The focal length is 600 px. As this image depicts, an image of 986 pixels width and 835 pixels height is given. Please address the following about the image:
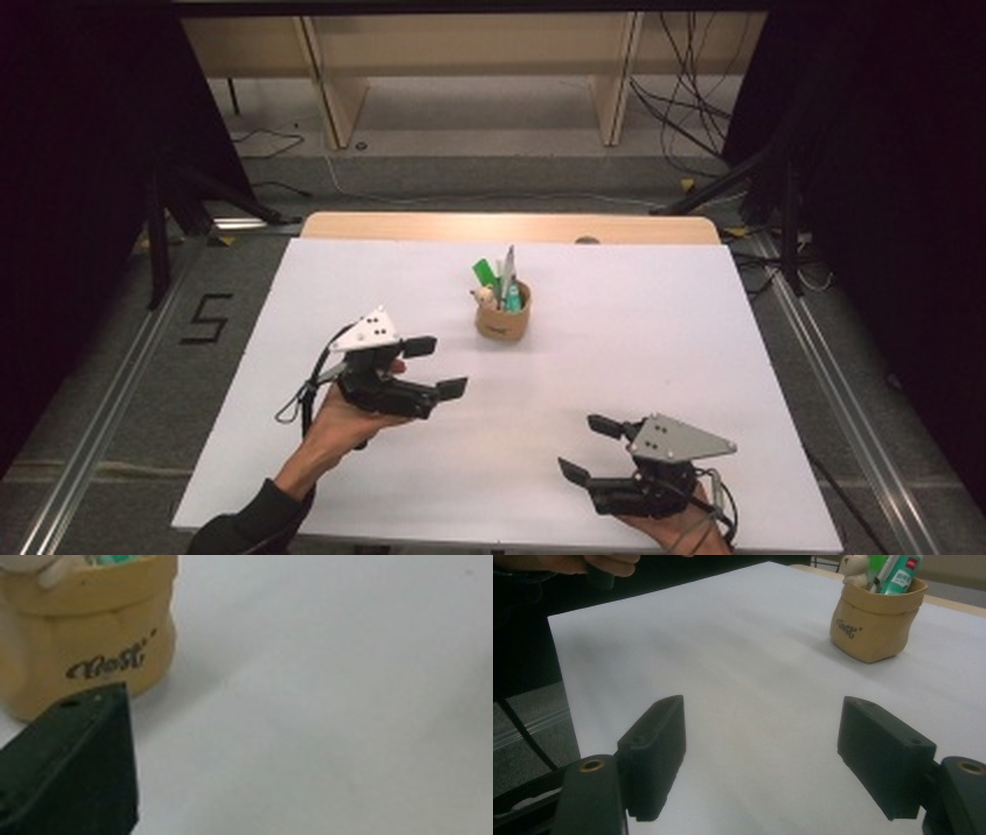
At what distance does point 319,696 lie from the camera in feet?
0.965

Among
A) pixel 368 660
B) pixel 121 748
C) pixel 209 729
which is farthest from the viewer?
pixel 368 660

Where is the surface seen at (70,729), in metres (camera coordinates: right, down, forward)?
(-0.024, 0.005, 0.084)

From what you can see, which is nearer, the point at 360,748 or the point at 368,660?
the point at 360,748

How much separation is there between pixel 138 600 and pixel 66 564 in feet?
0.105

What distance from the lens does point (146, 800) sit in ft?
0.796

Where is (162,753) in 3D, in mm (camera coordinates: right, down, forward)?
(-34, 25, 259)

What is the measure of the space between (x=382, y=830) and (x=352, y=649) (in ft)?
0.369

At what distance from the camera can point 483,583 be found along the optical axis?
0.389 meters

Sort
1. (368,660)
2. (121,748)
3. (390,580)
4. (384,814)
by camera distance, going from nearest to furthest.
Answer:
(121,748) → (384,814) → (368,660) → (390,580)

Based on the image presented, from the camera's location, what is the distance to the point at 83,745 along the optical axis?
8.1 centimetres

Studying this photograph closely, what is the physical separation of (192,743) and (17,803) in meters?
0.196

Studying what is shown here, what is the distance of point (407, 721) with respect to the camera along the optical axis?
29.0cm

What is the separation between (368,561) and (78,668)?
0.222 m

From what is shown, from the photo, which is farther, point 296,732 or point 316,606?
point 316,606

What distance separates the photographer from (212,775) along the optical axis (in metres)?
0.254

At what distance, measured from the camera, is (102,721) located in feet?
0.284

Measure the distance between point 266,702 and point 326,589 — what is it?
0.348 feet

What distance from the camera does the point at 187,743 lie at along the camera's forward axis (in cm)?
26.4

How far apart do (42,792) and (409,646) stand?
285 mm

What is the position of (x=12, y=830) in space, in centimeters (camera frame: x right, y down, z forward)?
(-2.4, 1.4, 6.6)

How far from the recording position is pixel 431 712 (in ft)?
0.970
